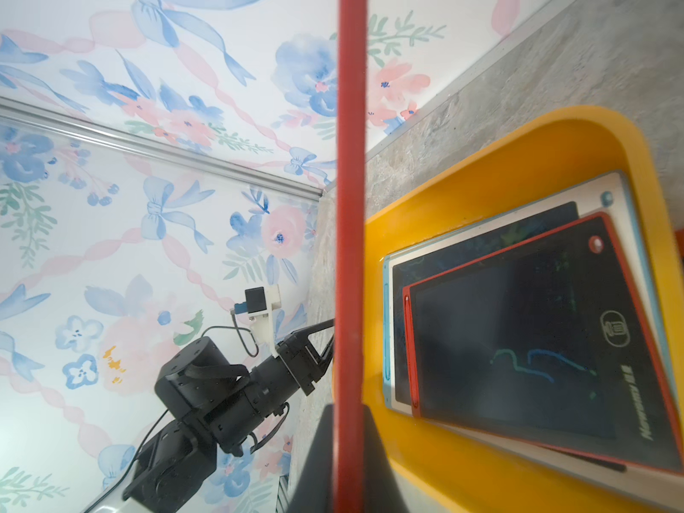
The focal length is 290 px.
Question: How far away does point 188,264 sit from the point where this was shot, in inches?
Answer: About 29.5 in.

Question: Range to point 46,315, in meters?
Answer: Point 46,315 sits about 0.624 m away.

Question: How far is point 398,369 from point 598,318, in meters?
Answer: Around 0.224 m, point to point.

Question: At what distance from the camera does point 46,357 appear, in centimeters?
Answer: Depth: 61.9 cm.

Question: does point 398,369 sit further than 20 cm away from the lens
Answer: yes

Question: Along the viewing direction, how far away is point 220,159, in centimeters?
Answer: 76.1 cm from the camera.

